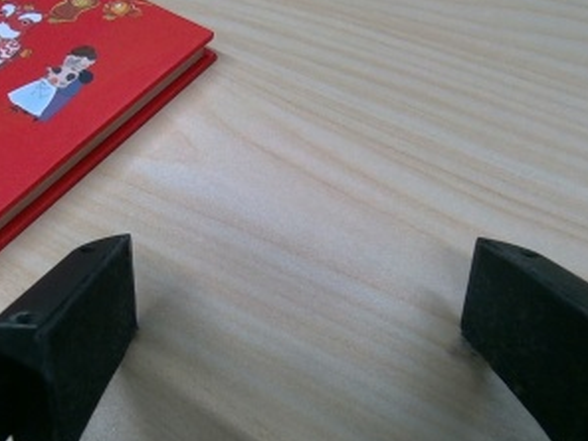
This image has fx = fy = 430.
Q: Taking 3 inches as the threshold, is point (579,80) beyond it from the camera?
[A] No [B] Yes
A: [B] Yes
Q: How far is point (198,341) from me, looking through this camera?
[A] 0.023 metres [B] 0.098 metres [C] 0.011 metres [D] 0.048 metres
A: [B] 0.098 metres
